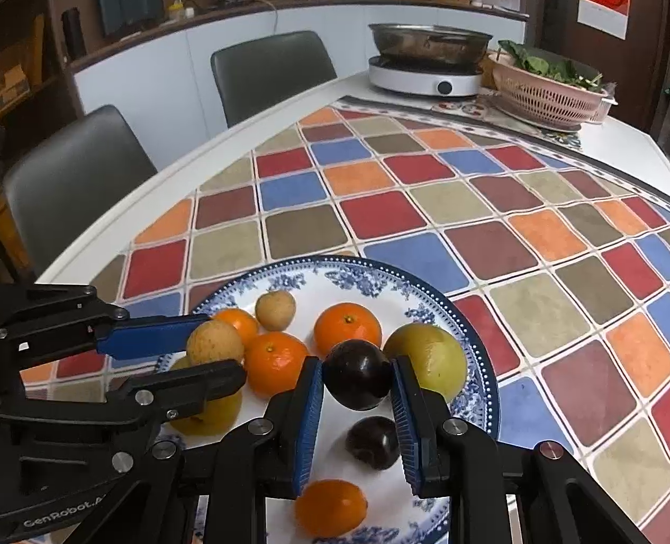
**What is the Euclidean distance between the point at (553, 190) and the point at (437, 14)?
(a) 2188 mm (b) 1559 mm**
(b)

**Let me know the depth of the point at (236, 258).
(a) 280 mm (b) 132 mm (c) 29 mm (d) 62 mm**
(a)

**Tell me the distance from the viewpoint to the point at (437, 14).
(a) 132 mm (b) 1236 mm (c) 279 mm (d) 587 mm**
(b)

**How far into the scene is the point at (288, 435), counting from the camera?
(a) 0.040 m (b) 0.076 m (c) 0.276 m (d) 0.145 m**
(b)

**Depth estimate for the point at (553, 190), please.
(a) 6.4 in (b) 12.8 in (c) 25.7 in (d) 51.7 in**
(b)

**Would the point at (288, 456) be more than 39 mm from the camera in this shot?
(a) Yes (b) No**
(a)

